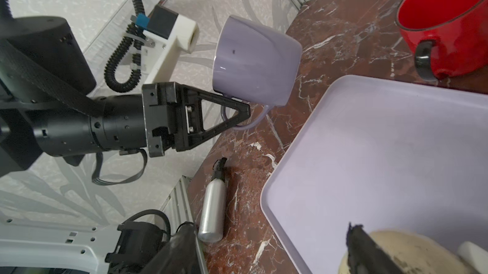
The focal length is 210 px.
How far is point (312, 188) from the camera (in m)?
0.320
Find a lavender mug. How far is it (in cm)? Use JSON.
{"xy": [258, 54], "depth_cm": 22.0}
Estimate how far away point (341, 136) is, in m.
0.330
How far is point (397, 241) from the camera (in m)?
0.149
